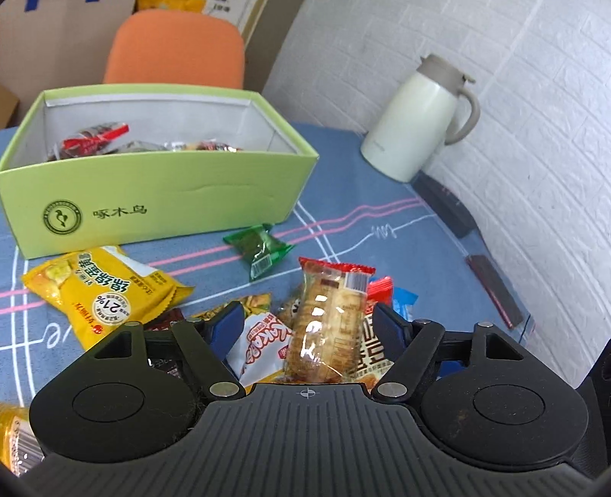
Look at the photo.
What's the distance to the spot at pixel <504, 319> from the camera position in m? Just the number. 0.376
what is distance of the spot at pixel <382, 395> to the camera
Use m. Just the number. 0.061
Find the depth of the spot at pixel <503, 237>. Use m. Just the number. 0.486
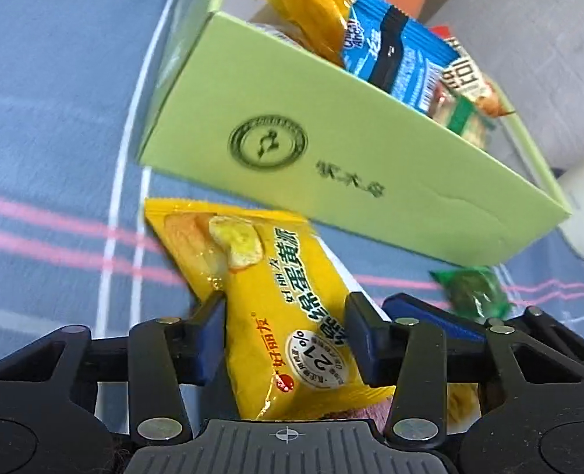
What's the distance to the spot at pixel <560, 380> from the camera position in m? Just the number. 0.076
what is distance of the spot at pixel <48, 205> to the camera
Use m. Just the number. 0.162
Find the depth of the spot at pixel <332, 431>. Use m. Just the number. 0.064
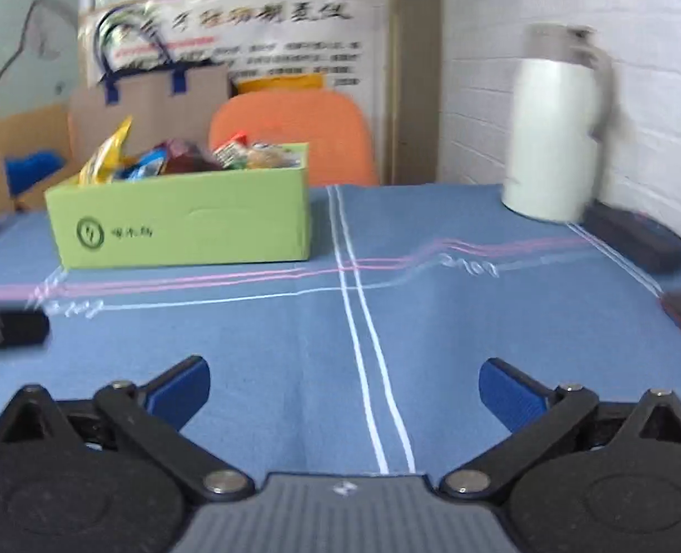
What's the distance to the spot at pixel <459, 373> from the camera position in m? Just the number. 0.250
what is distance of the spot at pixel <30, 29> to the camera
Use m. Just the number. 0.920
Find the depth of the spot at pixel <242, 309>. Use m. Just the number. 0.324
